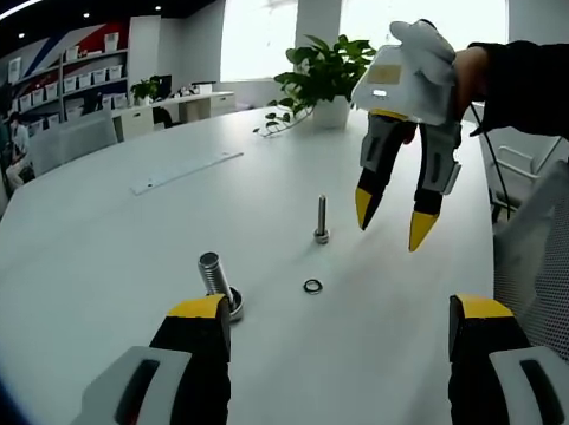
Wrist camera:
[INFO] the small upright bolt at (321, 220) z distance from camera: 29.5 centimeters.
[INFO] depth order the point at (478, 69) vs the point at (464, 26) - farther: The point at (464, 26).
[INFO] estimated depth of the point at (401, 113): 14.6 centimeters.
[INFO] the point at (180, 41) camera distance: 442.5 centimeters.
